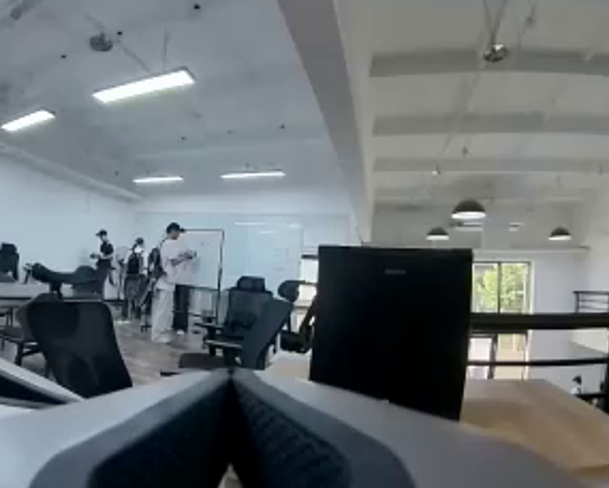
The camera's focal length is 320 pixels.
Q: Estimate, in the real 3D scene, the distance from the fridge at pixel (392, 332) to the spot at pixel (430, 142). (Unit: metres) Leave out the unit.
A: 5.59
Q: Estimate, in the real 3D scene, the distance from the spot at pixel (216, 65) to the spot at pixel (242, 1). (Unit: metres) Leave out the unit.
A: 1.22
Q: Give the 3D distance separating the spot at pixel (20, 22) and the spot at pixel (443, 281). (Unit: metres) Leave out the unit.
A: 4.68
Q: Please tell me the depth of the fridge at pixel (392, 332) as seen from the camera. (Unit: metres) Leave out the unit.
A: 0.88
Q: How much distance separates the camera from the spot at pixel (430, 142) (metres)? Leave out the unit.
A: 5.66
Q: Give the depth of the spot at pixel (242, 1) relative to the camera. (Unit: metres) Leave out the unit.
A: 2.72
